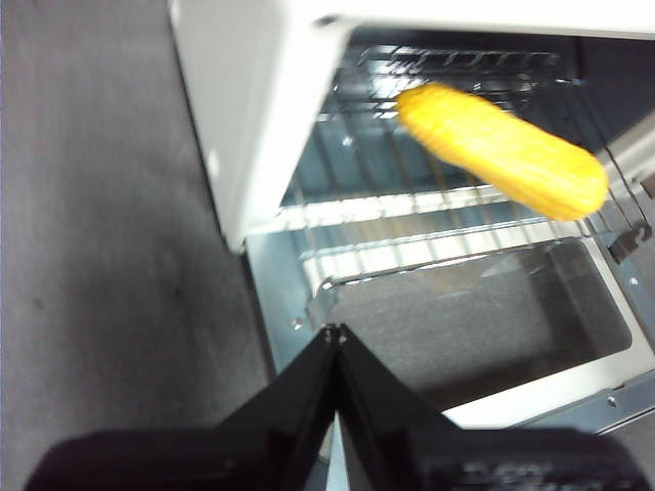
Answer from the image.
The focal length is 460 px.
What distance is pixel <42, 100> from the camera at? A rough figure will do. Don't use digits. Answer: thirty-two centimetres
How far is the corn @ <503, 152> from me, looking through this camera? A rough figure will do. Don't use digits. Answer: twenty-three centimetres
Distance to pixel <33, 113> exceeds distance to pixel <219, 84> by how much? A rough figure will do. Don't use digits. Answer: nine centimetres
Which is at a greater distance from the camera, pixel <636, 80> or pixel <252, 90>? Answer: pixel <636, 80>
